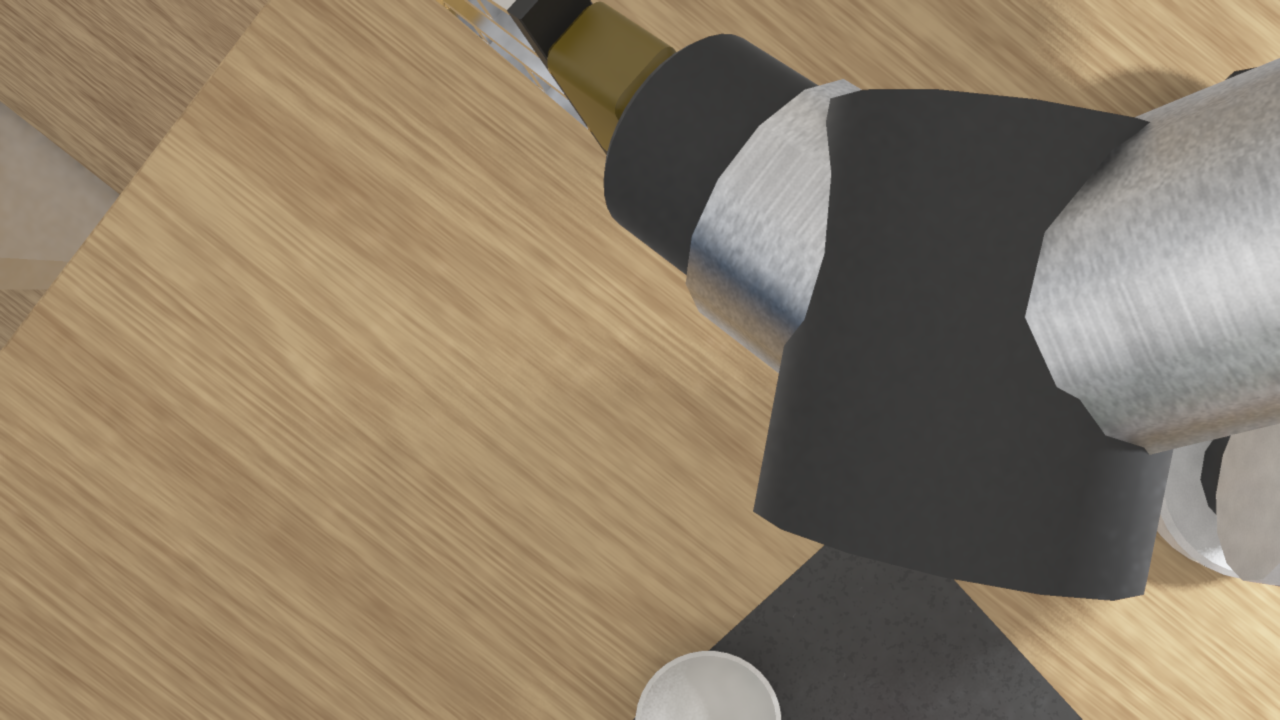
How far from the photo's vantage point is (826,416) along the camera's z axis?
326mm

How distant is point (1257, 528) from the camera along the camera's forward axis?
684 mm

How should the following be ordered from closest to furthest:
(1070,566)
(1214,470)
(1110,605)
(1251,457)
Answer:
(1070,566) < (1251,457) < (1214,470) < (1110,605)

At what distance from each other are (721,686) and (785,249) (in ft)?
1.782

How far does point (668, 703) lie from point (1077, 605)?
25.7 cm

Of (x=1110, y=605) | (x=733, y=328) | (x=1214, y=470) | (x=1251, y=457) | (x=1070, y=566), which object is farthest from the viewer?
(x=1110, y=605)

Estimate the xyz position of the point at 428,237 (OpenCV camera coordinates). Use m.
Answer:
(-0.128, -0.074, 0.828)

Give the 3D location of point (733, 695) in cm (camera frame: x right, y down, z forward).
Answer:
(5.7, 20.5, 83.6)

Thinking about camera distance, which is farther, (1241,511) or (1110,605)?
(1110,605)

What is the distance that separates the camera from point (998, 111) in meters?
0.305

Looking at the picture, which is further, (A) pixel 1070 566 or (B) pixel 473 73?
(B) pixel 473 73

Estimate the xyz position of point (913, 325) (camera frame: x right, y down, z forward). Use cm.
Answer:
(6.2, -0.8, 31.1)

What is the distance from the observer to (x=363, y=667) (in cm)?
84.1

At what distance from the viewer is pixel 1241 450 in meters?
0.715

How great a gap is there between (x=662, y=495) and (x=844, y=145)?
520 mm

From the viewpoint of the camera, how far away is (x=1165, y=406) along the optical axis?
0.298 m

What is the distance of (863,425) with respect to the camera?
317 millimetres

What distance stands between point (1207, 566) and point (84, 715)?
26.93 inches

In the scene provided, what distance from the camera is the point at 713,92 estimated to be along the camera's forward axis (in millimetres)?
367

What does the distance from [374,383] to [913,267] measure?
568mm

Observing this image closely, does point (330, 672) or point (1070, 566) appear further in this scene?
point (330, 672)

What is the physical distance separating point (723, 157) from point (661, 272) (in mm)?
469

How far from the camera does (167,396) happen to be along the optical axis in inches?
32.81
